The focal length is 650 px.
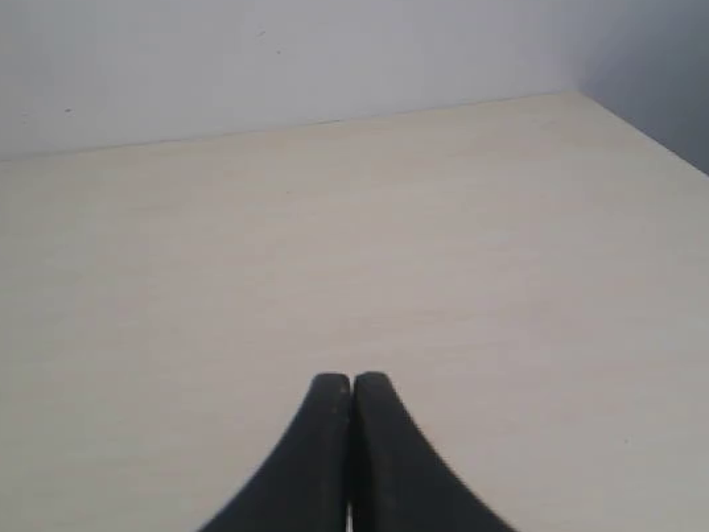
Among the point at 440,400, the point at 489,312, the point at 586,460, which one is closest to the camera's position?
the point at 586,460

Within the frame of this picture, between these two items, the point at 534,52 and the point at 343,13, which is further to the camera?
the point at 534,52

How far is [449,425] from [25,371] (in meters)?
0.25

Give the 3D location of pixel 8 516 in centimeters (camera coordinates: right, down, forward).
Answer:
(-16.2, 11.7, 31.1)

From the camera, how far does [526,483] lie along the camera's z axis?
1.042 ft

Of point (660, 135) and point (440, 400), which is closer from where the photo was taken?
point (440, 400)

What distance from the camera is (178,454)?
0.34 meters

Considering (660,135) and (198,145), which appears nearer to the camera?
(198,145)

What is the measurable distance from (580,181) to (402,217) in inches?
6.42

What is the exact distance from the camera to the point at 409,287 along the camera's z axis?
446 mm

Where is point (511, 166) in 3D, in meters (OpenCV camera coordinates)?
(0.142, -0.090, 0.587)

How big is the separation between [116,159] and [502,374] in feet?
1.43

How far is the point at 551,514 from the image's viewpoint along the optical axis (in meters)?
0.30

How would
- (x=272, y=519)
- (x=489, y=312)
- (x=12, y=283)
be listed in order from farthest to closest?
1. (x=12, y=283)
2. (x=489, y=312)
3. (x=272, y=519)

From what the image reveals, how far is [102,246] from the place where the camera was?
1.643ft

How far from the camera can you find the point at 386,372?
379mm

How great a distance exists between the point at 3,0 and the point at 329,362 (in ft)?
1.43

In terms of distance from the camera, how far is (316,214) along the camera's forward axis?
52.9 centimetres

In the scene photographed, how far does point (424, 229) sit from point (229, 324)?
6.84 inches

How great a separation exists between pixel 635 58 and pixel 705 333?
1.389 ft

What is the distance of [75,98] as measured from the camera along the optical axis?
0.62 metres

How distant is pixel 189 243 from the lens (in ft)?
1.64

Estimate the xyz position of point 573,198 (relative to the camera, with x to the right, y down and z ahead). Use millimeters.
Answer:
(180, -56, 537)
